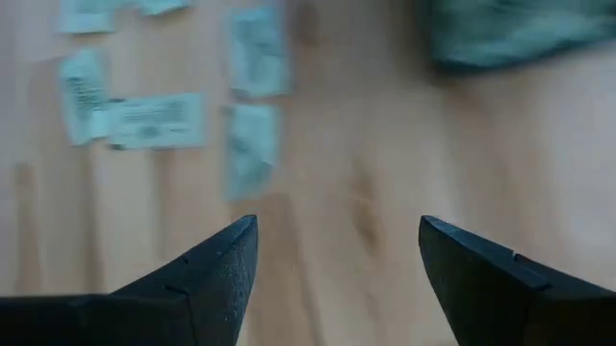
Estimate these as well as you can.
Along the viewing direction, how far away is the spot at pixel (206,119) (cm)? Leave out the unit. 20
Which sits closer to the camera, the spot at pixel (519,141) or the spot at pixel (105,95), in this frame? spot at pixel (519,141)
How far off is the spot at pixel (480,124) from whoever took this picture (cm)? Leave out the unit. 18
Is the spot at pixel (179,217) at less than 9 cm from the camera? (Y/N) N
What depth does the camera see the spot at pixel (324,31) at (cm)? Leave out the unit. 20
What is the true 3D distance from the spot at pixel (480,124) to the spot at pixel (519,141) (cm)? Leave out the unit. 2
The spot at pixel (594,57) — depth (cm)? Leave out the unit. 18
